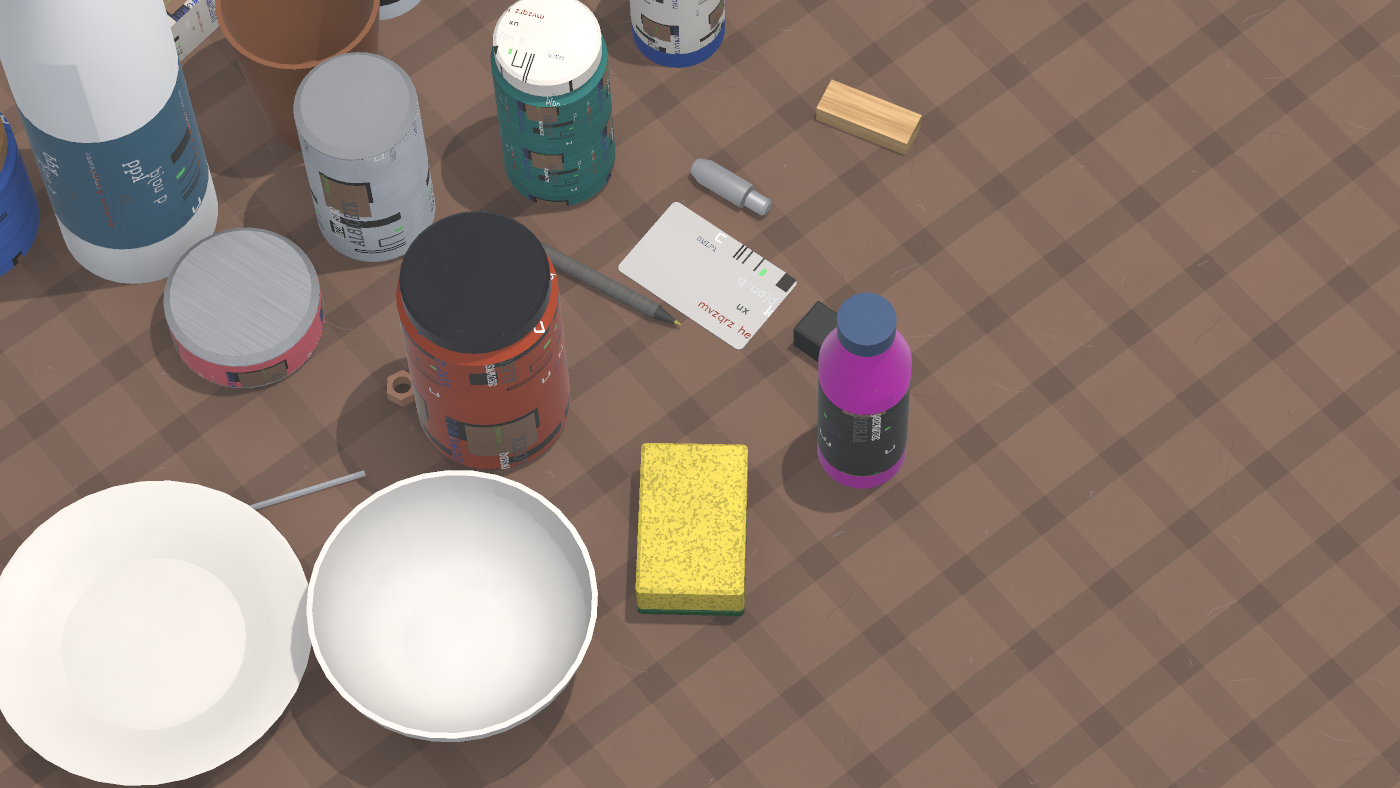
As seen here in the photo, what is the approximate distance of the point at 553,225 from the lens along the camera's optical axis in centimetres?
212.6

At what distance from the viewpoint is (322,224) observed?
2.105 metres

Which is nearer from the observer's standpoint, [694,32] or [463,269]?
[463,269]

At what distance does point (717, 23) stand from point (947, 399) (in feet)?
0.844

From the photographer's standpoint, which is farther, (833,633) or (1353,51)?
(1353,51)

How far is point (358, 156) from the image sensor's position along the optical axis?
6.599 ft

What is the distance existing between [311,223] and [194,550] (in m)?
0.209

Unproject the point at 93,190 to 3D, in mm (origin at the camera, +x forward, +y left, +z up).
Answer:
(2022, 321, 108)

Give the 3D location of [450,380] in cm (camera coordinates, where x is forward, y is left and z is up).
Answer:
(196.3, 12.8, 0.7)

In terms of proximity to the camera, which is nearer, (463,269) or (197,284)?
(463,269)

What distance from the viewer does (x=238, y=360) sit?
205.6cm

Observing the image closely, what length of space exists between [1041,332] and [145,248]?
0.491m

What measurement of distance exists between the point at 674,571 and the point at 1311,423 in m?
0.358

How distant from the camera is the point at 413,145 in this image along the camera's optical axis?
2036 millimetres

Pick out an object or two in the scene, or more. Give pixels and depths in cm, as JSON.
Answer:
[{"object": "bowl", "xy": [452, 605], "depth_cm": 202.1}, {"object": "card", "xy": [707, 275], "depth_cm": 211.0}]

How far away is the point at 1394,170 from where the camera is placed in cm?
213.1

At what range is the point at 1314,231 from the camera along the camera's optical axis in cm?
211.5

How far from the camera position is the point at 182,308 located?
6.786ft
